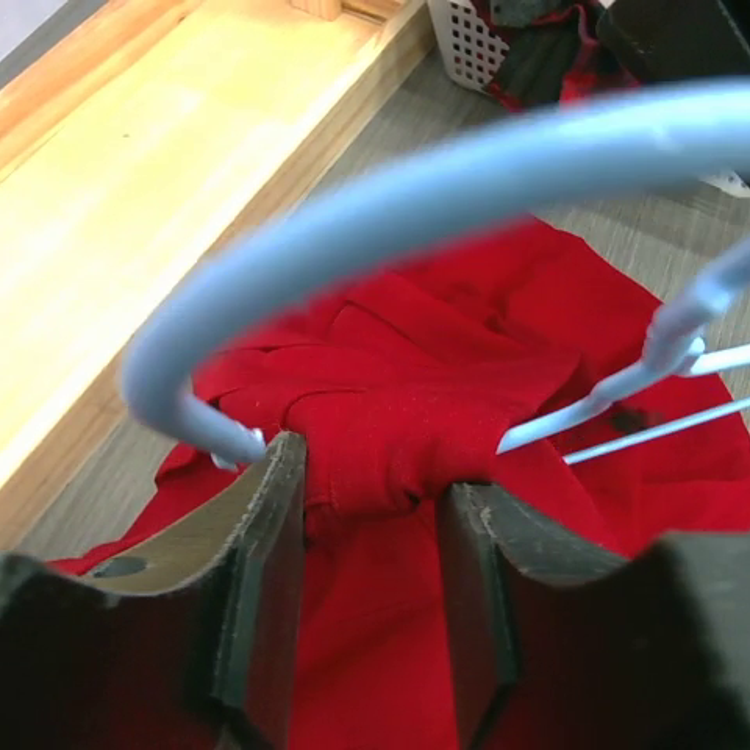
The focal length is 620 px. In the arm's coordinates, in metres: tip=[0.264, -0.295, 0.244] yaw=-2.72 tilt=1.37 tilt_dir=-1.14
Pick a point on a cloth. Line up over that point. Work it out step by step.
Cloth: pixel (403, 374)
Going straight down, the gripper lands at: (392, 584)
Offset right in the picture ~ 0.008 m
Offset up in the picture ~ 0.111 m
Picture right, in the arm's axes = (cos(yaw), sin(yaw)) = (cos(-2.72), sin(-2.72)) = (-0.912, -0.409)
Picture up, in the arm's axes = (-sin(yaw), cos(yaw)) = (0.409, -0.912)
Move = offset right * picture right + offset up * picture up = 0.008 * (-0.912, -0.409) + 0.111 * (0.409, -0.912) = (0.038, -0.105) m
Goal = tip + move = (0.264, -0.295) + (0.038, -0.105) = (0.302, -0.400) m
Length of the move = sqrt(0.038**2 + (-0.105)**2) = 0.112 m
Lined up before moving (within 0.02 m)? 0.112 >= 0.02, so no
